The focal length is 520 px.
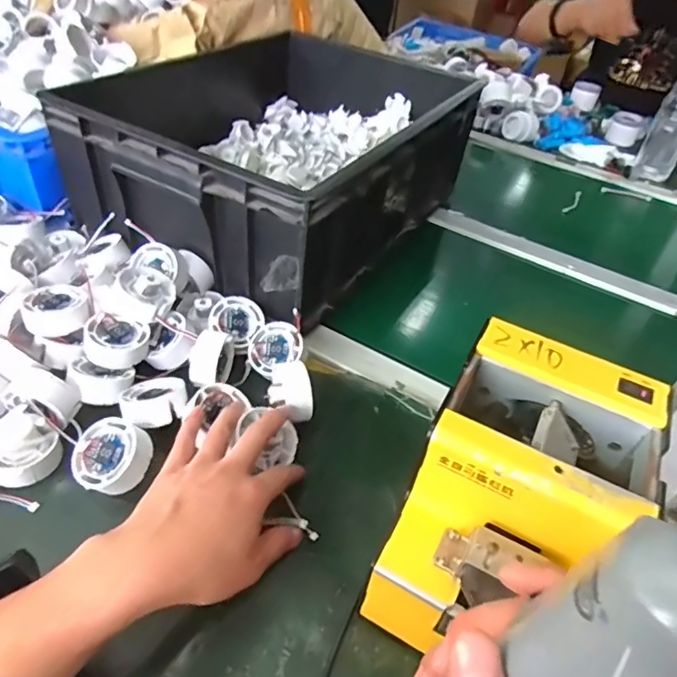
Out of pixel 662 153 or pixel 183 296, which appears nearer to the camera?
pixel 183 296

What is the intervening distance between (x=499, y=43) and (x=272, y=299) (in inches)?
75.02

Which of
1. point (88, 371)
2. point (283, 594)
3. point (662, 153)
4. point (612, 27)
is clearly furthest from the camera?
point (612, 27)

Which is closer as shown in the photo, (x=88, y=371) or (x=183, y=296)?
(x=88, y=371)

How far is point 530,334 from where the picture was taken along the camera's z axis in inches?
14.37

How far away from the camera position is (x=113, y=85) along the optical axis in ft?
2.125

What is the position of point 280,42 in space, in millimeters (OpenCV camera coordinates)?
(-91, -464, 824)

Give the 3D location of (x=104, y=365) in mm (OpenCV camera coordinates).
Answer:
(-206, 24, 463)

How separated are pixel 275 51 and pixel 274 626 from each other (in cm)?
80.0

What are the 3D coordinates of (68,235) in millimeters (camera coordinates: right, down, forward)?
(-315, -120, 612)

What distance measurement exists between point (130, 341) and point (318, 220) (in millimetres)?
200

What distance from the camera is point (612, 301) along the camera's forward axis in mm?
1057

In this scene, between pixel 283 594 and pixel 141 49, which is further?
pixel 141 49

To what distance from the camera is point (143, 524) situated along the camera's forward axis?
0.308 meters

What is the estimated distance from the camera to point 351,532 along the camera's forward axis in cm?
40.3

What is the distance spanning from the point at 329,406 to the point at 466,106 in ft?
1.535

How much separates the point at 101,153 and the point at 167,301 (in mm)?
188

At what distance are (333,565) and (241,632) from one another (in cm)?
7.6

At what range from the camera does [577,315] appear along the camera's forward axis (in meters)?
1.099

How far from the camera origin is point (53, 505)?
40.5 centimetres

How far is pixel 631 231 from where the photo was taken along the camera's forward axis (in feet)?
3.287

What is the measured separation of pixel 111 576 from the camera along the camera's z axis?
0.280 metres

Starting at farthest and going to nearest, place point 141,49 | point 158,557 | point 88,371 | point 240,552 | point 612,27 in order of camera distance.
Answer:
point 612,27 > point 141,49 > point 88,371 > point 240,552 > point 158,557
